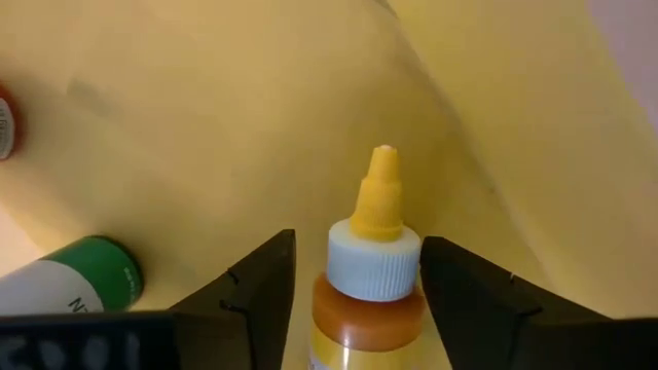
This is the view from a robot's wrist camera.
Query: lateral/vertical alignment correction for the yellow bottle at pixel (368, 302)
Result: right by 0.0 centimeters, then down by 0.5 centimeters
Query: lateral/vertical alignment correction for the red bottle at pixel (12, 123)
Result: left by 12.7 centimeters, then up by 3.6 centimeters
Query: What's the forward offset of the red bottle at pixel (12, 123) from the fingertips along the tool axis?
Result: 2.4 centimeters
